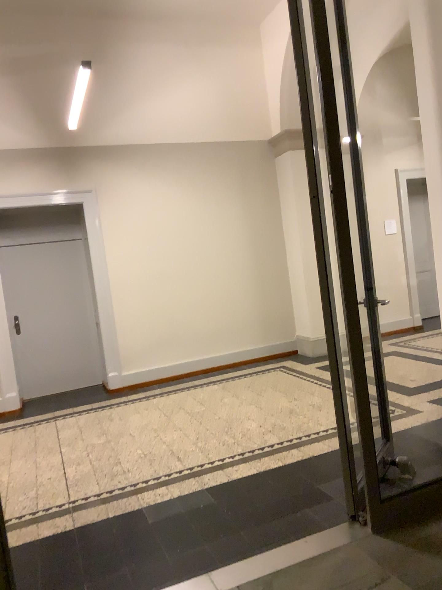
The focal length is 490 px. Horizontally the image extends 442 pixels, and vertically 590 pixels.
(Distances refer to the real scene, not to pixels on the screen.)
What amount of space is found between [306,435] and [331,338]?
5.12 feet

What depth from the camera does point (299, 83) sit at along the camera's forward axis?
7.83 ft

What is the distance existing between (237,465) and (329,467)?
0.65 meters

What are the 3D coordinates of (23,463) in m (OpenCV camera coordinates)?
(-1.59, 1.41, 3.96)

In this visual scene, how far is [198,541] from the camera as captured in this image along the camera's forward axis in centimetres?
254

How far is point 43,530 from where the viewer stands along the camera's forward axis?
2.86 meters

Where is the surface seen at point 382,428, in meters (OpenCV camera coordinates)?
(0.82, 0.71, 2.47)

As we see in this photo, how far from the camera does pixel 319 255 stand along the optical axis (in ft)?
8.15

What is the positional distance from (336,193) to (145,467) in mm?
2431

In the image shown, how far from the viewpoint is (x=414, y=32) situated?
302 cm

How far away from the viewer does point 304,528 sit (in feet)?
8.34

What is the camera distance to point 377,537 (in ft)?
7.79

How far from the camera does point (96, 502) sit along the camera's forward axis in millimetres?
3145

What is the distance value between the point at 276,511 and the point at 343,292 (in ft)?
4.23

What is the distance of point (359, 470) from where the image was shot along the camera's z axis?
2469mm

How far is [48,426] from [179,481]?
7.13ft

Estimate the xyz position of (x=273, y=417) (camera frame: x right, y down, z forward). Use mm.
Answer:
(477, 1135, 4336)

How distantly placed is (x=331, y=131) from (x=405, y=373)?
329 centimetres
